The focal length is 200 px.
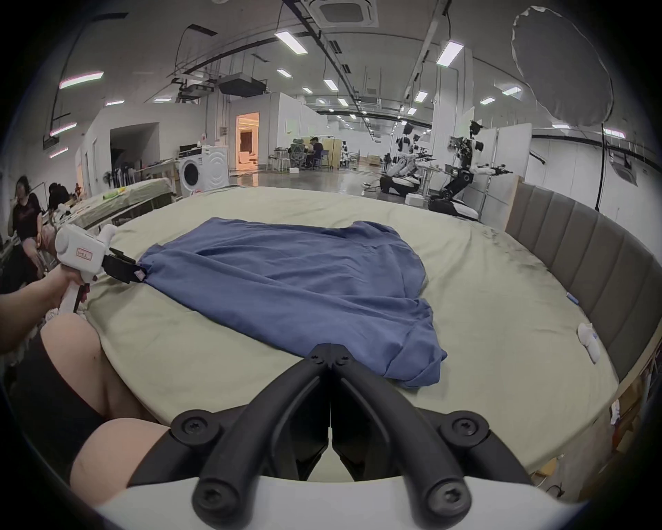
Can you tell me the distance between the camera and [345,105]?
20.238 ft

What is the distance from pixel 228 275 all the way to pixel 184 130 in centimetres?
840.0

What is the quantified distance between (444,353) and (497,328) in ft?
0.570

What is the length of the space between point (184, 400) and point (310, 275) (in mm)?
280

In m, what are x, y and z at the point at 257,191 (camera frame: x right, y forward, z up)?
(-0.418, 1.021, 0.421)

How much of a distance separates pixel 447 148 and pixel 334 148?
408.3 cm

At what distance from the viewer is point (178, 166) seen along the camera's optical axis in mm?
2192

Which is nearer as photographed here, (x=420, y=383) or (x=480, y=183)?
(x=420, y=383)

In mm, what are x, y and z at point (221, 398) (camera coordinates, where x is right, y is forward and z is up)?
(-116, 156, -141)

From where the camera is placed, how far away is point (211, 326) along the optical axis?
0.772ft

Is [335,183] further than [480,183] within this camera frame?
Yes

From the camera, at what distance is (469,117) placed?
2.330 metres

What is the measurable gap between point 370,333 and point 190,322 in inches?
10.02

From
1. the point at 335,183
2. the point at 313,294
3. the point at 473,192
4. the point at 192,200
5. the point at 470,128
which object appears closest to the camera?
the point at 313,294

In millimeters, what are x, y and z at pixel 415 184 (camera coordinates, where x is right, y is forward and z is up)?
(1879, 3870, 1799)

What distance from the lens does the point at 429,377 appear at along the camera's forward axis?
18.3cm

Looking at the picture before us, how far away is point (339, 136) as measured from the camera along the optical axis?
682.0 centimetres

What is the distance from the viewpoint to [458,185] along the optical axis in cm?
212.5

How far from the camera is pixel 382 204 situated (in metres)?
0.974

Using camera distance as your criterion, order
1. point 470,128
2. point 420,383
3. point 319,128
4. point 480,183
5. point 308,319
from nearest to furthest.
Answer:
point 420,383 → point 308,319 → point 470,128 → point 480,183 → point 319,128

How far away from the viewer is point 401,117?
614.9cm

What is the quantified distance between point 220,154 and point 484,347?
3400 millimetres

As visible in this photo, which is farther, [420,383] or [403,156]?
[403,156]
